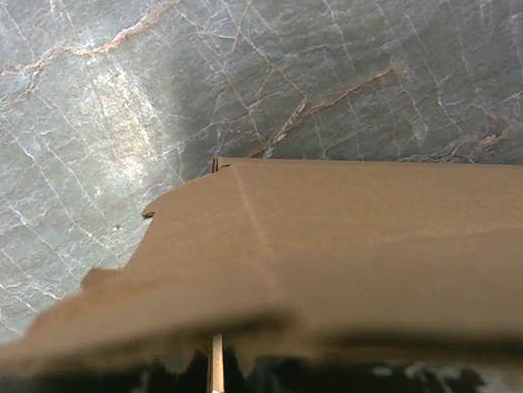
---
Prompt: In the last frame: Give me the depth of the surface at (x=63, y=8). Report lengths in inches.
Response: 5.0

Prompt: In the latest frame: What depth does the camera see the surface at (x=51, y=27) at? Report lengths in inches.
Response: 5.1

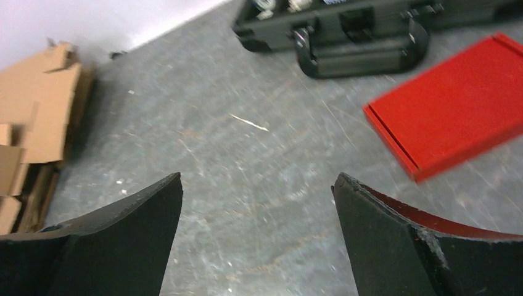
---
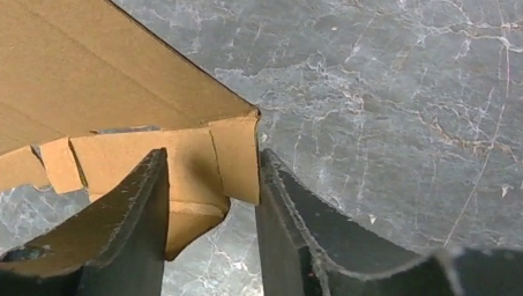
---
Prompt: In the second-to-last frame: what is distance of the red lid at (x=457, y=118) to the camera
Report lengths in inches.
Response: 8.5

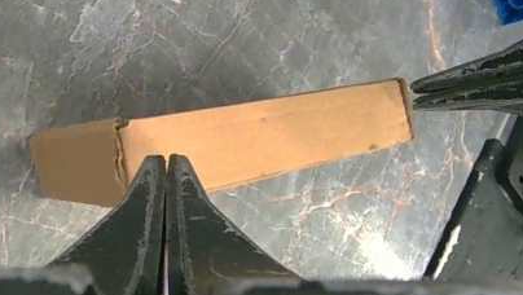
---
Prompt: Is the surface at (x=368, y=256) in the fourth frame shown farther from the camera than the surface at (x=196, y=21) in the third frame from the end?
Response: no

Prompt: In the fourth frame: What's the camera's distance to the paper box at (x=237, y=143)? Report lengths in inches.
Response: 7.2

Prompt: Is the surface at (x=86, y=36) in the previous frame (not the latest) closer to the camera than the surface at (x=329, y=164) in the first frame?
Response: yes

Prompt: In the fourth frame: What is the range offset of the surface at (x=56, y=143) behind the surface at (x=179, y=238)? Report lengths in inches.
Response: 4.3

